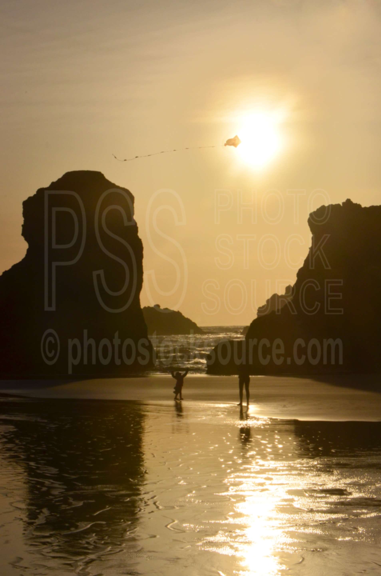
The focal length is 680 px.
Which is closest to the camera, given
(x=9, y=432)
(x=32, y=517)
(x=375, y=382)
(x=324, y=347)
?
(x=32, y=517)

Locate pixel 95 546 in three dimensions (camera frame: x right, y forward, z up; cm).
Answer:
(-95, 675, -257)

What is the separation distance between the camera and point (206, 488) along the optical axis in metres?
9.63

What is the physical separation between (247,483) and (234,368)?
1986 inches

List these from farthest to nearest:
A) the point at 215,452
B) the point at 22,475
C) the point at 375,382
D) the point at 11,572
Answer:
the point at 375,382
the point at 215,452
the point at 22,475
the point at 11,572

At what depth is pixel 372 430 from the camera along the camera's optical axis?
1681 centimetres

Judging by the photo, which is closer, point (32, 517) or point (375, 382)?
point (32, 517)

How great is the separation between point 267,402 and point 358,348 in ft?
164

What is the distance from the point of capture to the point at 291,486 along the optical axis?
978 centimetres

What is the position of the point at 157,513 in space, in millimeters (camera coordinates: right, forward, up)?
(-402, 8195, -2725)

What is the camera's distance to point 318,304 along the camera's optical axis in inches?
3066

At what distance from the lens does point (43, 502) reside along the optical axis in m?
8.86

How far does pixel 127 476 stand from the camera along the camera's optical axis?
35.0ft

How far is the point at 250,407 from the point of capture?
79.2 ft

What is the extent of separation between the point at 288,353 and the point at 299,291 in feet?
33.4

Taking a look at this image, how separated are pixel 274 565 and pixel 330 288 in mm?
73648

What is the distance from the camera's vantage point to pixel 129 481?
10273 mm

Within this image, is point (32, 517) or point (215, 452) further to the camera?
point (215, 452)

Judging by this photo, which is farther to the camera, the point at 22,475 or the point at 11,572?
the point at 22,475

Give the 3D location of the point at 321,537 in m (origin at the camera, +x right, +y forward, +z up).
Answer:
(1.37, 7.05, -2.60)

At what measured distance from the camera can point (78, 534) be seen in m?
7.21

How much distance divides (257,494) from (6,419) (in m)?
12.7

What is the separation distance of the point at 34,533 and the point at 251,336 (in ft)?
217
